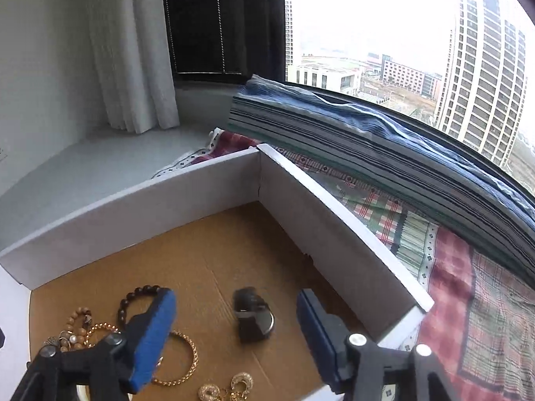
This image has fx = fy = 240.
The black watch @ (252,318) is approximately 4 centimetres in width.
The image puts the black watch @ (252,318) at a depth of 23 centimetres.
